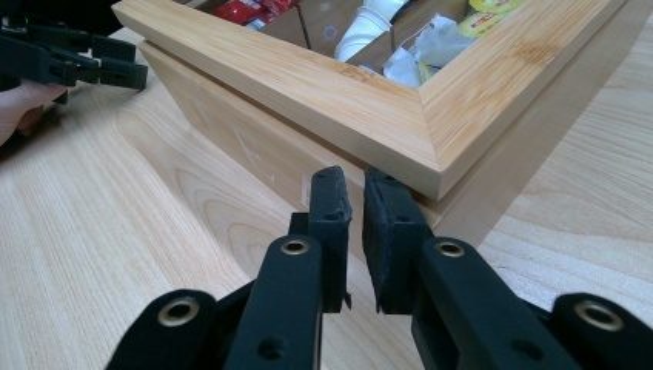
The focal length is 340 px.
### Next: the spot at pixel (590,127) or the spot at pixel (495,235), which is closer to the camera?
the spot at pixel (495,235)

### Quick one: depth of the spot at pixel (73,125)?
roughly 32.2 cm

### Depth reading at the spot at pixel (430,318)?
roughly 7.0 cm

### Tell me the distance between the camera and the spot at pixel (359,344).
roughly 14.9 cm

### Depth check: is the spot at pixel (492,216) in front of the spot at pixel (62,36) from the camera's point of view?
yes

